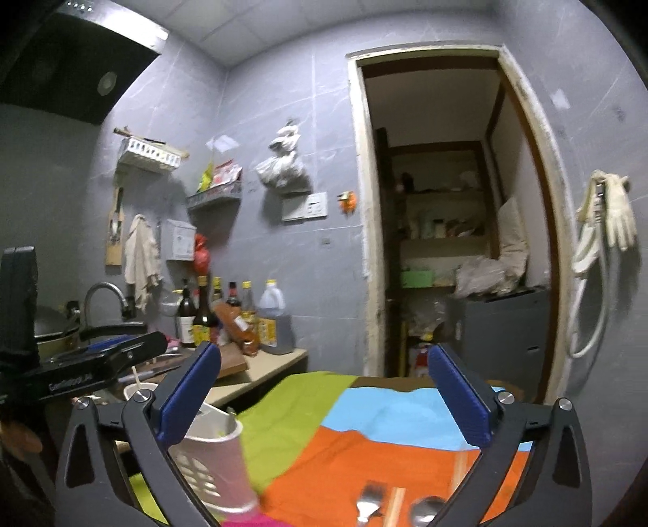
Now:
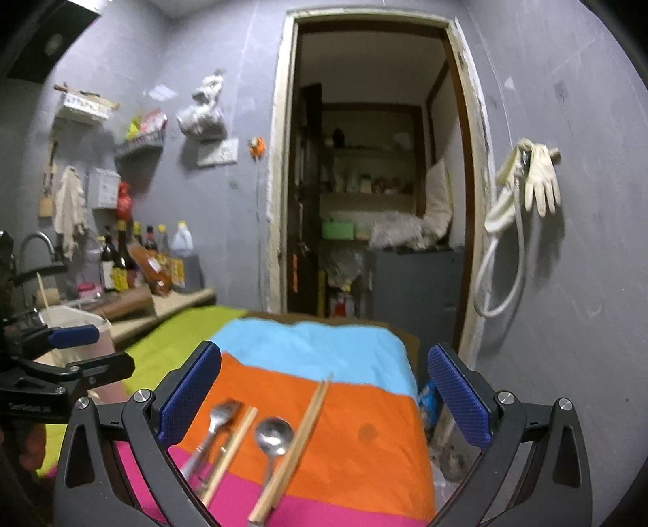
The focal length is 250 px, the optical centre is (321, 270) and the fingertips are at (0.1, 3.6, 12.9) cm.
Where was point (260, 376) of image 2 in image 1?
[395, 453]
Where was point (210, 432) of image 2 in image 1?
[361, 521]
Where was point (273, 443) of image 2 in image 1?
[428, 520]
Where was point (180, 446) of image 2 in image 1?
out of view
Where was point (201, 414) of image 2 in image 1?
[342, 502]
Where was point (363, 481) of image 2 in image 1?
out of view
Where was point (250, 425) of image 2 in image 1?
[401, 508]
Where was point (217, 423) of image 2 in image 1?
[369, 513]
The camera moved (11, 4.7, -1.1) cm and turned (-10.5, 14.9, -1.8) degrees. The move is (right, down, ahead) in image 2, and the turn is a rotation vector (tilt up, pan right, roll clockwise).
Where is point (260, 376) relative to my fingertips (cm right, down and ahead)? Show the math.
Match in image 1: (395, 453)
Lens distortion: too large to triangulate
Estimated depth ≈ 34.3 cm
Right of the camera ≈ -9.2 cm
Down from the camera ≈ 15.8 cm
Offset = (right, down, depth) - fingertips = (-9.2, 15.8, 34.3) - (0.1, 3.6, 12.9) = (-9.3, 12.2, 21.4) cm
Between the fingers? no
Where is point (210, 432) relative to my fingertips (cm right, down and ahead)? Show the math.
Match in image 1: (361, 521)
Lens distortion: too large to triangulate
Estimated depth ≈ 21.5 cm
Right of the camera ≈ -12.4 cm
Down from the camera ≈ 18.0 cm
Offset = (right, down, depth) - fingertips = (-12.4, 18.0, 21.5) - (0.1, 3.6, 12.9) = (-12.5, 14.4, 8.6) cm
Between the fingers? no
